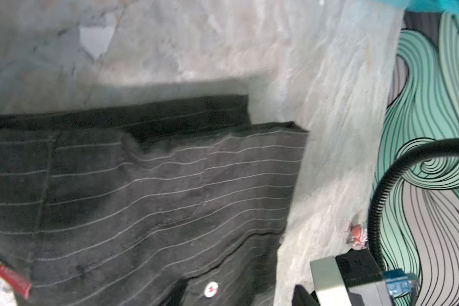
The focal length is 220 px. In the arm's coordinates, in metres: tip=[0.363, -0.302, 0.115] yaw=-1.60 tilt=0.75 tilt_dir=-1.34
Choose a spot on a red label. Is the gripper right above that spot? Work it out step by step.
Red label: pixel (13, 281)
Going straight down, the gripper lands at: (162, 222)
Error right in the image ≈ -0.072 m
Error up in the image ≈ -0.001 m
Image right, in the arm's axes = (cos(yaw), sin(yaw)) = (cos(-1.60), sin(-1.60)) = (-0.029, -1.000)
Image up, in the arm's axes = (-sin(yaw), cos(yaw)) = (1.000, -0.029)
Move = error right × image right + error up × image up = -0.072 × (-0.029, -1.000) + (-0.001) × (1.000, -0.029) = (0.001, 0.072) m
Goal = tip + move = (0.363, -0.302) + (0.001, 0.072) = (0.364, -0.230) m
Distance to move = √(0.001² + 0.072²) = 0.072 m
Lined up (within 0.02 m)? 0.072 ≥ 0.02, so no
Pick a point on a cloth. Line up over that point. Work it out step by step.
Cloth: pixel (134, 204)
Going straight down, the gripper lands at: (162, 222)
Error right in the image ≈ -0.018 m
Error up in the image ≈ 0.021 m
Image right, in the arm's axes = (cos(yaw), sin(yaw)) = (cos(-1.60), sin(-1.60)) = (-0.029, -1.000)
Image up, in the arm's axes = (-sin(yaw), cos(yaw)) = (1.000, -0.029)
Move = error right × image right + error up × image up = -0.018 × (-0.029, -1.000) + 0.021 × (1.000, -0.029) = (0.022, 0.017) m
Goal = tip + move = (0.363, -0.302) + (0.022, 0.017) = (0.385, -0.285) m
Distance to move = √(0.022² + 0.017²) = 0.028 m
Lined up already (within 0.02 m)? 0.028 ≥ 0.02, so no
